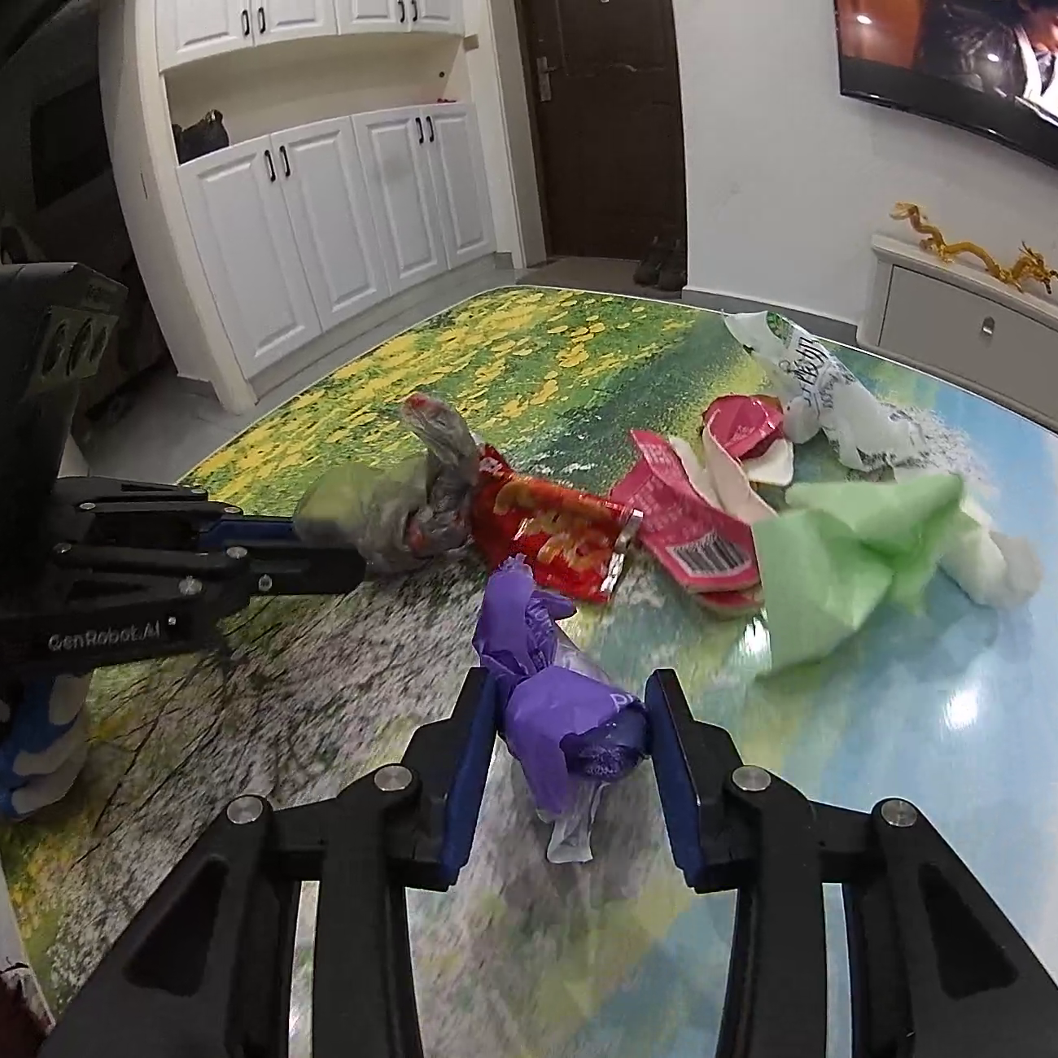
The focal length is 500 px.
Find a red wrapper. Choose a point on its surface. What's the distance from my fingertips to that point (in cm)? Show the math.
Where the fingertips would meet: pixel (574, 693), depth ~ 12.9 cm
Red wrapper: pixel (570, 538), depth ~ 17.9 cm
Forward = object depth - fingertip depth = 17.9 - 12.9 = 5.0 cm
Right of the fingertips ~ -0.1 cm
Down from the fingertips ~ -4.2 cm
Straight-line distance = sqrt(forward**2 + right**2 + down**2) = sqrt(5.0**2 + (-0.1)**2 + (-4.2)**2) = 6.5 cm
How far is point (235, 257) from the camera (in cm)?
114.1
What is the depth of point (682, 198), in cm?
136.8
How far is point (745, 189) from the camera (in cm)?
113.6
